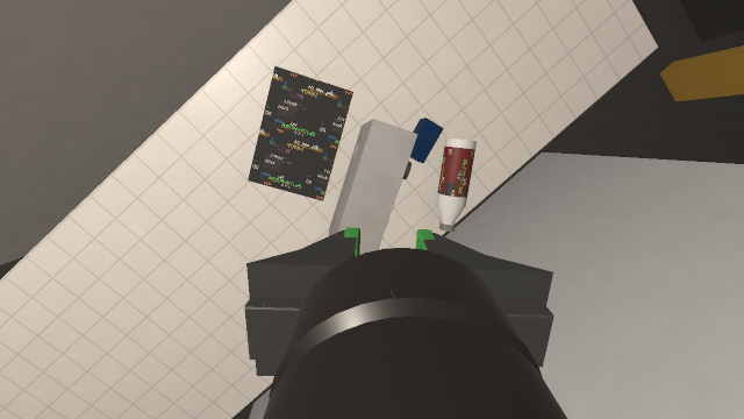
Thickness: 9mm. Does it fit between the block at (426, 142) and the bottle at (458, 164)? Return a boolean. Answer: True
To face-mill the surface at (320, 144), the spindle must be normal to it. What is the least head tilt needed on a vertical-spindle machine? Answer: 0°
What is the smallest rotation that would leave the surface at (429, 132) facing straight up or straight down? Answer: 0°
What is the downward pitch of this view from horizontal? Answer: 77°
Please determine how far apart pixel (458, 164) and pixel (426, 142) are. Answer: 72mm
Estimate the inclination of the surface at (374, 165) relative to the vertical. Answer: 90°
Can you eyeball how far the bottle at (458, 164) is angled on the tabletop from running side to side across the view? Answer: 84°
